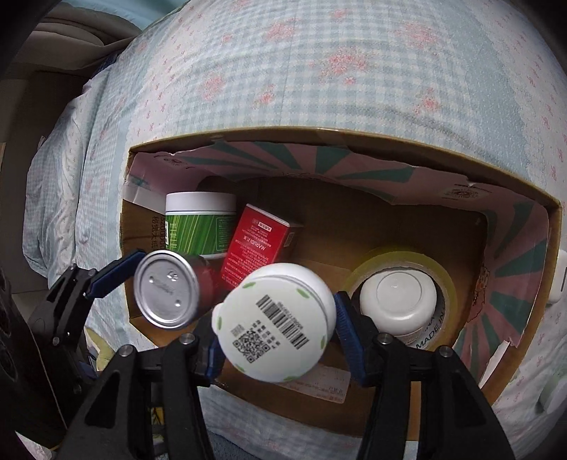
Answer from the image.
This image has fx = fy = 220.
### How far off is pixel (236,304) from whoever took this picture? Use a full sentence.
Pixel (236,304) has a depth from the camera of 8.1 cm.

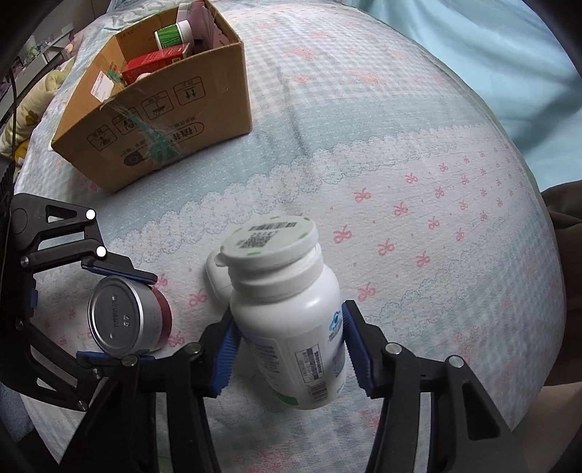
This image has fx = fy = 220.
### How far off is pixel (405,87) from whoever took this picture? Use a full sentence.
Pixel (405,87) has a depth from the camera of 23.5 cm.

